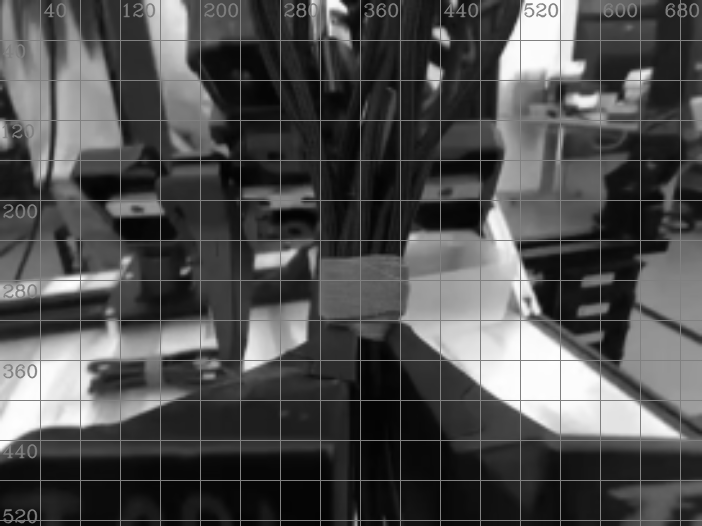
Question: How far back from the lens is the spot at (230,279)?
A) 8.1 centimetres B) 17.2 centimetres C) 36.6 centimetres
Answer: B

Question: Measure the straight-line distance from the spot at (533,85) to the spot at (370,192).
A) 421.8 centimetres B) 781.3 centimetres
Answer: A

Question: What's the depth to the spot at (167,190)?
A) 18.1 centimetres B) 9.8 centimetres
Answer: A

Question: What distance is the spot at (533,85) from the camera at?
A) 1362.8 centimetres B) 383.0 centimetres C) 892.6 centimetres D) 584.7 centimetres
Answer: B

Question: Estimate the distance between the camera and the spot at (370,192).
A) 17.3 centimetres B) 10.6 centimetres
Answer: B

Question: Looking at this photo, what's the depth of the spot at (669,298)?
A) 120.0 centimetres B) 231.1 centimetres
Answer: B

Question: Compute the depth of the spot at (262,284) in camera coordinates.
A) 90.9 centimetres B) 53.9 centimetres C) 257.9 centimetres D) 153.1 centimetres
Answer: B

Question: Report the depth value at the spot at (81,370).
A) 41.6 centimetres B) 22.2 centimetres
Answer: A

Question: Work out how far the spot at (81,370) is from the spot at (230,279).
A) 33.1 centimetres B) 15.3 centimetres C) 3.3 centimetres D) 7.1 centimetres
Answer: A

